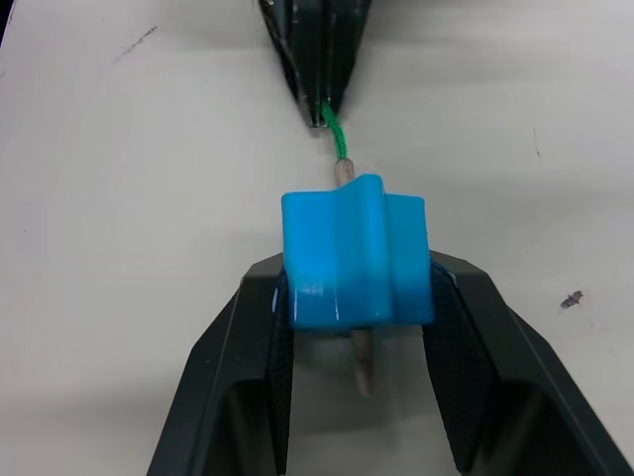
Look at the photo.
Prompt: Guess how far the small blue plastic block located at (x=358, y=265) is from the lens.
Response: 7.4 cm

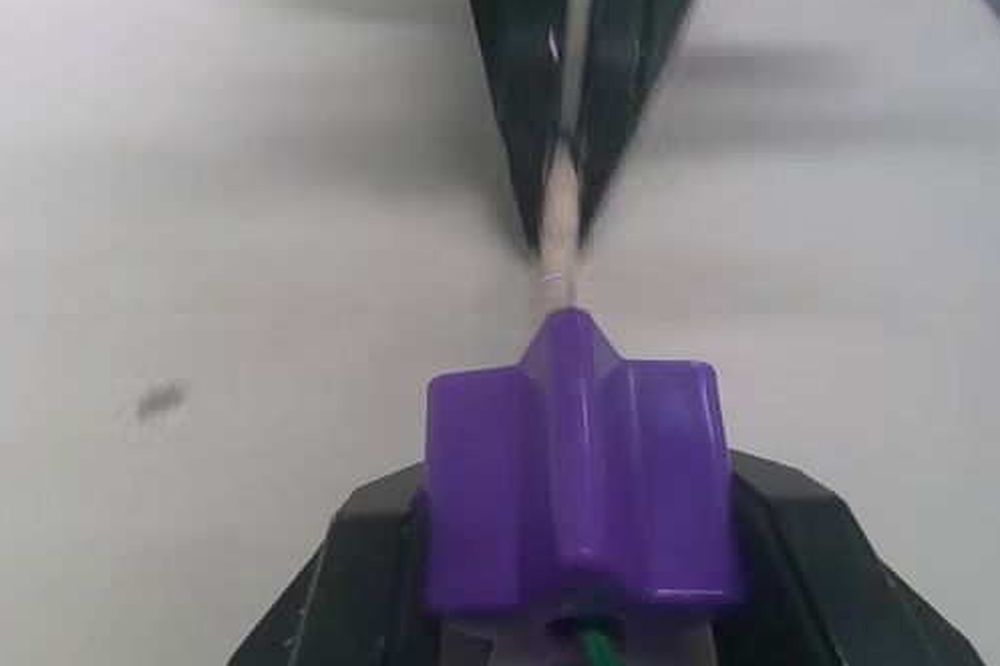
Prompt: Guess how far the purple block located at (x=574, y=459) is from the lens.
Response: 7.4 cm

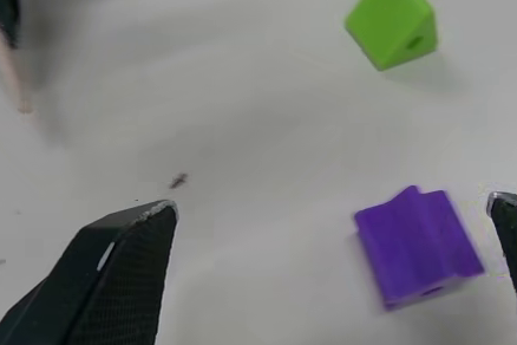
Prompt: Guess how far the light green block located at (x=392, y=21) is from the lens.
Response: 18.5 cm

